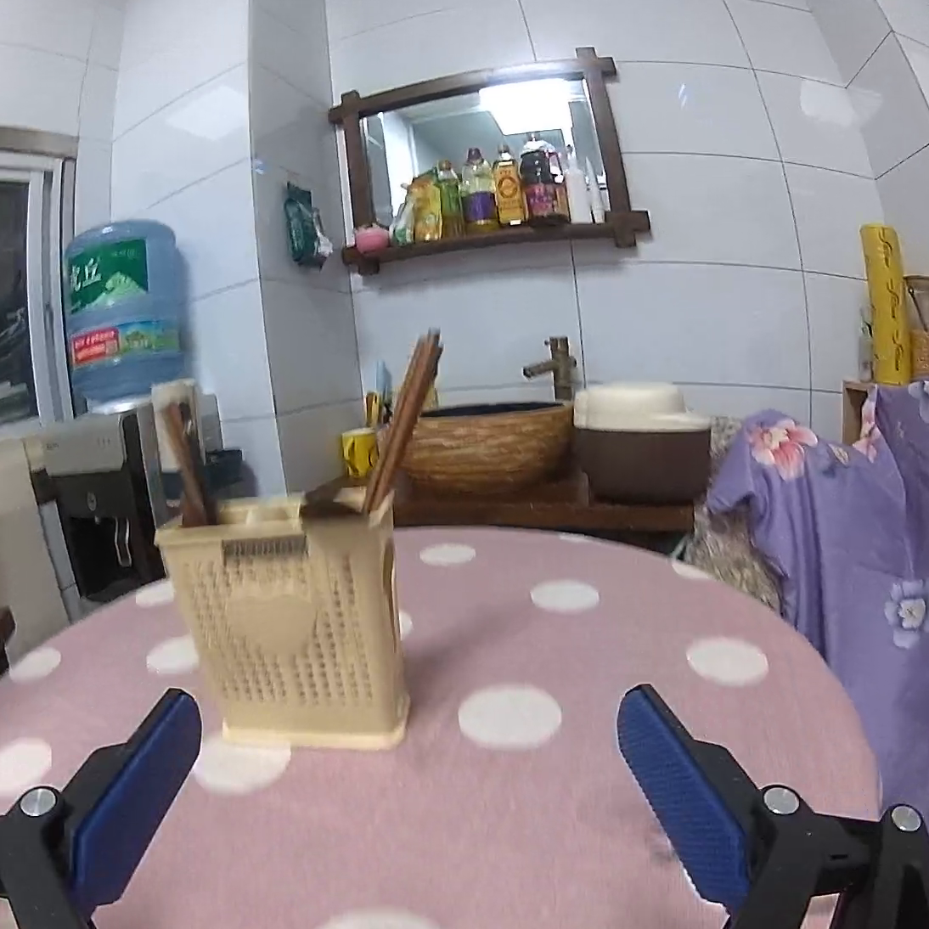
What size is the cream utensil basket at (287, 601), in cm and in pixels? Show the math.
Real size ≈ 16.8 cm
Edge pixels: (272, 501), (293, 744)
Size in pixels = √((293 - 272)² + (744 - 501)²) = 244 px
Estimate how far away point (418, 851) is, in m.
0.239
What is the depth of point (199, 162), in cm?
90.3
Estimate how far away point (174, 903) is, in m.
0.202
